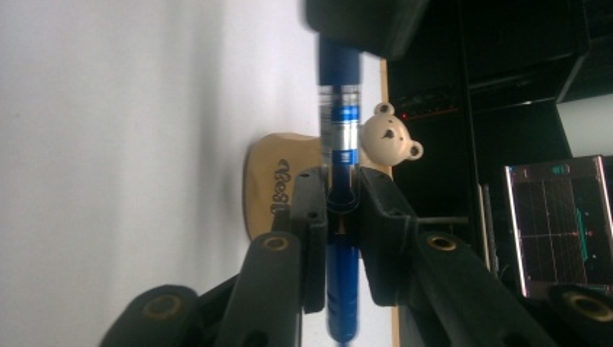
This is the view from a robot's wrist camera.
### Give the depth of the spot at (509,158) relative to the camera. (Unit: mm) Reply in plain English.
In this image, the depth of the spot at (509,158) is roughly 1721 millimetres.

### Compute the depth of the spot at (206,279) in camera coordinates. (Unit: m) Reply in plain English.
The spot at (206,279) sits 0.170 metres from the camera.

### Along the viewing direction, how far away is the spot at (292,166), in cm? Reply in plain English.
In camera coordinates, the spot at (292,166) has a depth of 17.9 centimetres.

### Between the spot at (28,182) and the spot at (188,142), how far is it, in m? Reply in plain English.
The direct distance between the spot at (188,142) and the spot at (28,182) works out to 0.071 metres.

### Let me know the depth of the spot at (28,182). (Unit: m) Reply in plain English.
The range from the camera to the spot at (28,182) is 0.108 metres.

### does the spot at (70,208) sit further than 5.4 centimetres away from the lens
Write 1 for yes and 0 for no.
1

